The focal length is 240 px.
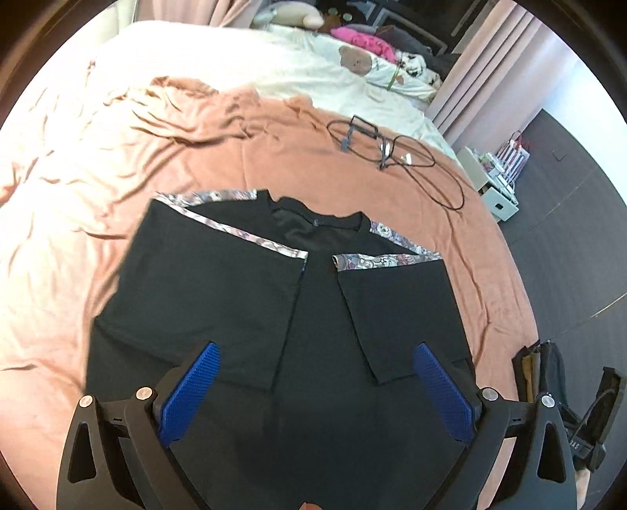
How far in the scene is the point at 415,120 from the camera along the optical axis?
81.5 cm

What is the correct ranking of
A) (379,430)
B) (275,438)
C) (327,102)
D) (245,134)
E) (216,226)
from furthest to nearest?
(327,102)
(245,134)
(216,226)
(379,430)
(275,438)

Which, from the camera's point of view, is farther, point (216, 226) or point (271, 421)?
point (216, 226)

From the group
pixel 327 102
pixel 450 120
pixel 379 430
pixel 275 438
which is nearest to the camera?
pixel 275 438

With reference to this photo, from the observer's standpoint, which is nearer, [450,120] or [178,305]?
[178,305]

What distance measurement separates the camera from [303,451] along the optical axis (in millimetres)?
205

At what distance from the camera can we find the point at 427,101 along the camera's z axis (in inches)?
42.11

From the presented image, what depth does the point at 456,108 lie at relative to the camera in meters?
0.996

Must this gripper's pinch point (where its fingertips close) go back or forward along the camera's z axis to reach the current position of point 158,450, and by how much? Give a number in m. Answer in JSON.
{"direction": "back", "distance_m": 0.088}

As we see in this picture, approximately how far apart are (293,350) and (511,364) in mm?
505

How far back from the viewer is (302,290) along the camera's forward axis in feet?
1.016

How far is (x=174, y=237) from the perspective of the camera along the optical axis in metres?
0.275

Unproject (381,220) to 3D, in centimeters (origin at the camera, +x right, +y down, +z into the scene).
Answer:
(12.4, -9.6, 43.3)

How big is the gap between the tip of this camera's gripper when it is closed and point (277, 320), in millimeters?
151

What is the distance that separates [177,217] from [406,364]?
37.5 cm

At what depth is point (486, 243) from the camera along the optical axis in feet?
1.713

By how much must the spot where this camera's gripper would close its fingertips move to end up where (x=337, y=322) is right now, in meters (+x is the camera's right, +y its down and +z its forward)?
(0.029, 0.030, 0.173)

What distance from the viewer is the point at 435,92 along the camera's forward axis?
39.85 inches

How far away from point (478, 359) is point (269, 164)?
0.520 metres

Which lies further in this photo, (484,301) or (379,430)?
(484,301)

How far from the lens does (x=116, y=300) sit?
0.211 metres

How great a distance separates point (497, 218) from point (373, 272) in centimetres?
142.8

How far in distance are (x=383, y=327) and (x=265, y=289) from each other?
0.166m

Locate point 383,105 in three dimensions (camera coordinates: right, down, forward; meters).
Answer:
(0.280, -0.671, 0.781)

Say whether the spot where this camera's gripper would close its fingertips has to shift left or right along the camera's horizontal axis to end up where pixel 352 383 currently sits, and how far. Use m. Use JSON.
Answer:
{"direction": "right", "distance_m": 0.046}

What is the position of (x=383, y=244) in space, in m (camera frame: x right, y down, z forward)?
(0.118, -0.047, 0.405)

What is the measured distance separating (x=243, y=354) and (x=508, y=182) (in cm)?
174.2
